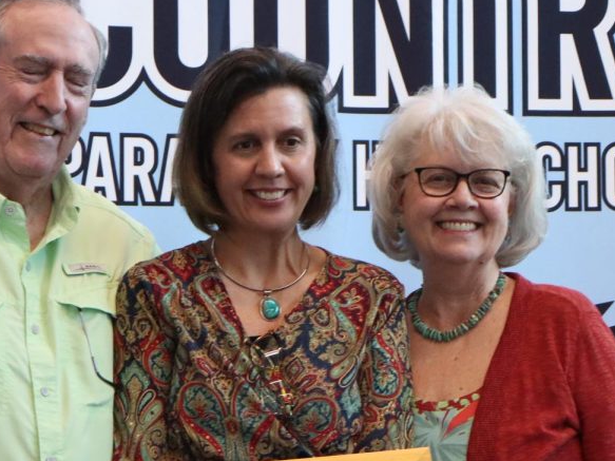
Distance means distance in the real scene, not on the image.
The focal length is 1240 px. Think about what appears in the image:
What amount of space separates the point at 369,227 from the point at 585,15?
767 millimetres

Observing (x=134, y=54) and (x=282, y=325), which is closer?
(x=282, y=325)

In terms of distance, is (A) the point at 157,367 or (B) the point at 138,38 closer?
(A) the point at 157,367

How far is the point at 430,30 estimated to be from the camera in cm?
305

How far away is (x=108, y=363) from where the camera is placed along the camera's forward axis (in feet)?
6.44

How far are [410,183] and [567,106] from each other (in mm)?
1163

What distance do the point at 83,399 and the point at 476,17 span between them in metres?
1.60

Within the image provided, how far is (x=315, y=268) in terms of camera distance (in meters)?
2.05

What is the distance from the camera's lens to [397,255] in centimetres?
219

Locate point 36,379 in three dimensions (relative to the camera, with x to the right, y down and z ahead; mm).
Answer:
(-410, 225, 1880)

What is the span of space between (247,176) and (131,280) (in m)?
0.25

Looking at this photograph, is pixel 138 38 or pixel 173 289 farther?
pixel 138 38

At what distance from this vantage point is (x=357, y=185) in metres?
3.01

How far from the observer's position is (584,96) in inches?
122

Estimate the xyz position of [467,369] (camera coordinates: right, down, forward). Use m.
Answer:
(0.26, 0.22, 2.00)

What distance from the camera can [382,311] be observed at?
2.00 meters

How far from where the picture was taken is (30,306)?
193 centimetres

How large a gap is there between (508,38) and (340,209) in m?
0.61

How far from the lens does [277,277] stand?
2023mm

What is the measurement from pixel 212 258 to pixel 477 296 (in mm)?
446

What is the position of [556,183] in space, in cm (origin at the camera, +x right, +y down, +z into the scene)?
(61, -12, 307)
